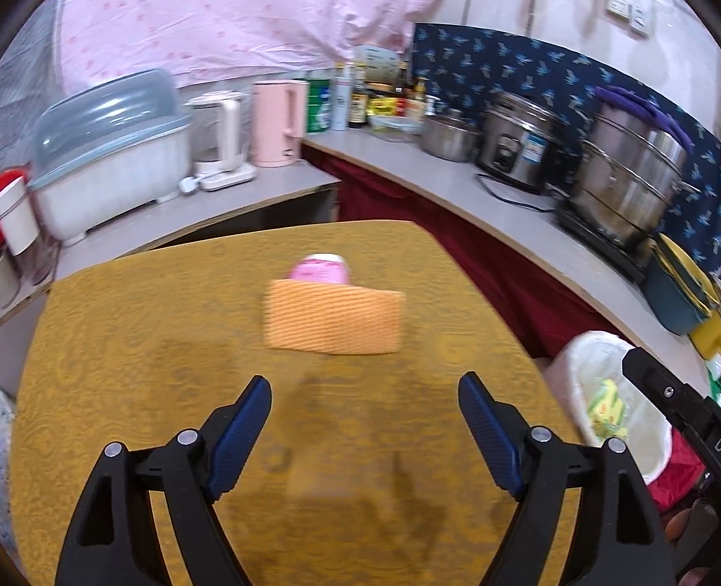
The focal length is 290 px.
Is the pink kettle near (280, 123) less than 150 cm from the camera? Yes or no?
yes

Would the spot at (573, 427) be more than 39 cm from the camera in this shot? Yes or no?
no

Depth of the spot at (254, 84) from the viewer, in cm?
Somewhere near 57.8 cm.

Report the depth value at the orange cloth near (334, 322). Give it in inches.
Somewhere near 10.8 in.

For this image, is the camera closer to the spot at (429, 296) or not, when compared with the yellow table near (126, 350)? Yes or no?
no

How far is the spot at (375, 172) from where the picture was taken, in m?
I'd say 0.642 m.

